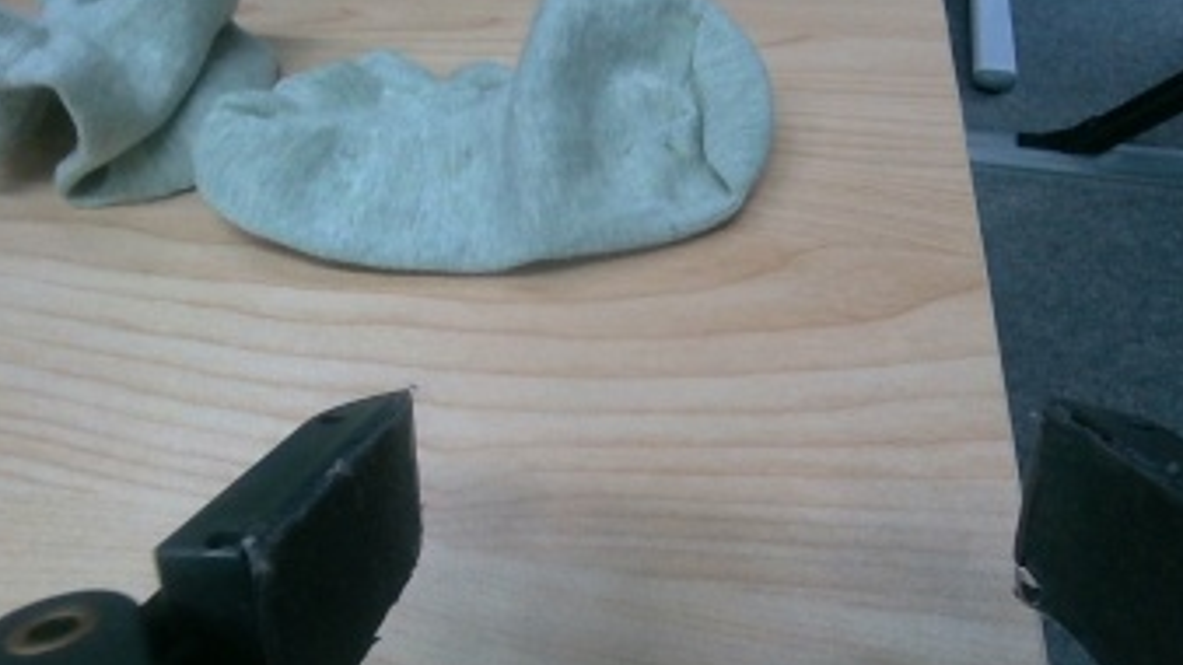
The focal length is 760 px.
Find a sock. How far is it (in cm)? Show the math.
Position in the image: (586, 152)
Edge pixels: (197, 180), (767, 88)
Size in pixels = sqrt((767 - 197)**2 + (180 - 88)**2) = 577 px
Physical size ~ 13.7 cm
Depth = focal length * physical size / size in pixels = 760 * 13.7 / 577 = 18.0 cm
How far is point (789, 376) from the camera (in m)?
0.15
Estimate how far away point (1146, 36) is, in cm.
144.8
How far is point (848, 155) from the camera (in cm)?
19.9
